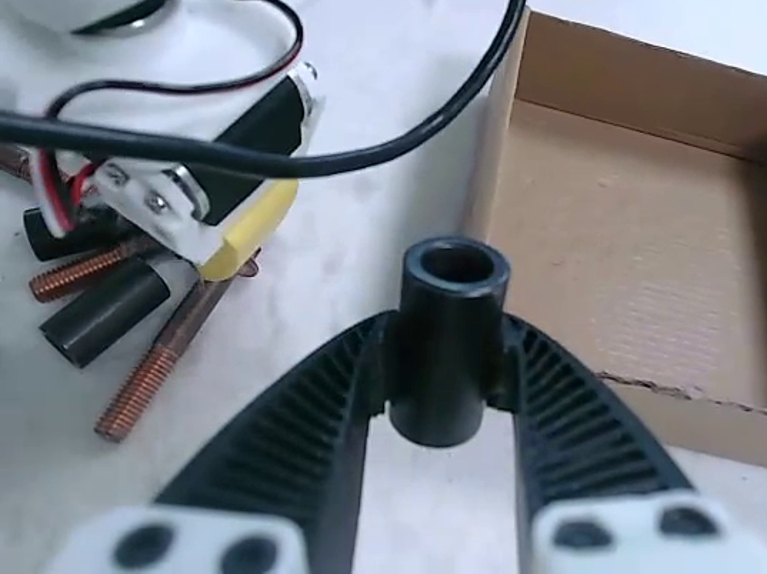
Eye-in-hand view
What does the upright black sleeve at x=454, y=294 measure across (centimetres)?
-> 2.2 centimetres
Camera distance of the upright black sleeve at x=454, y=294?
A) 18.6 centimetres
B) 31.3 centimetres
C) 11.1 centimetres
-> C
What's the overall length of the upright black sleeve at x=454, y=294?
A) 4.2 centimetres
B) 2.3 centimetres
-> A
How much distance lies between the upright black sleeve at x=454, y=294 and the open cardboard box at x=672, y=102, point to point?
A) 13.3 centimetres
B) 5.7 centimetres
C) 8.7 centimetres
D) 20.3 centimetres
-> D
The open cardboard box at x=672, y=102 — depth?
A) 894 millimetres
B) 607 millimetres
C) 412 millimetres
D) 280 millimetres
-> D
